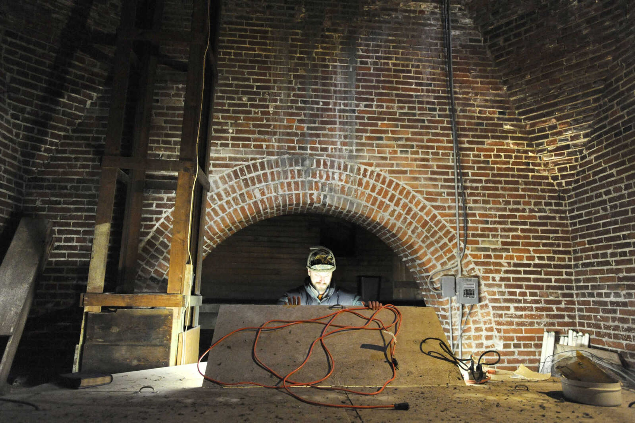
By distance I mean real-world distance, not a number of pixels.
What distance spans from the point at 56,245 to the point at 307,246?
468 cm

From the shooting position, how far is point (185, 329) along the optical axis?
3.69m

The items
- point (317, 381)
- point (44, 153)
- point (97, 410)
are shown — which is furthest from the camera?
point (44, 153)

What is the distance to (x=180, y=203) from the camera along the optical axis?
3.49 meters

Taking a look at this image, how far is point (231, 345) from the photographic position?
2.64 metres

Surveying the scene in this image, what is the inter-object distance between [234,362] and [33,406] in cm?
101

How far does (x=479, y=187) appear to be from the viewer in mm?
4609

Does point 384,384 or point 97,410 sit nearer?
point 97,410

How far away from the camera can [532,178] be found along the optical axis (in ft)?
15.4

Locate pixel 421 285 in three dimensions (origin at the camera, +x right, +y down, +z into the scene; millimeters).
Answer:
(1170, 829, 4703)

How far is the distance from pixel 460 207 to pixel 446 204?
0.15 m

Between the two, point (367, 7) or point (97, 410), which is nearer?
point (97, 410)

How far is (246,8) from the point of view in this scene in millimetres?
4707

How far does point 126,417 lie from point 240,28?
410 centimetres

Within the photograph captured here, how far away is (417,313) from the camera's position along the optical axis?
2.99 meters

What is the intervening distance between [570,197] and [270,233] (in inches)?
202

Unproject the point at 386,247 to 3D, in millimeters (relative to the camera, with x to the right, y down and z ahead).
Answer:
(1382, 727, 8352)

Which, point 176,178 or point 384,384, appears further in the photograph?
point 176,178

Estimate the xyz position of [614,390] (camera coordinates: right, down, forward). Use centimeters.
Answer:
(154, 93, 216)

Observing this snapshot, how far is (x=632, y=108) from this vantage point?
12.6 ft

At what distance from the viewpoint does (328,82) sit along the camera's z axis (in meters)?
4.70

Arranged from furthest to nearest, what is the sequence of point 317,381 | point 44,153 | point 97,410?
point 44,153 → point 317,381 → point 97,410

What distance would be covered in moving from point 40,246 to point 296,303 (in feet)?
7.68
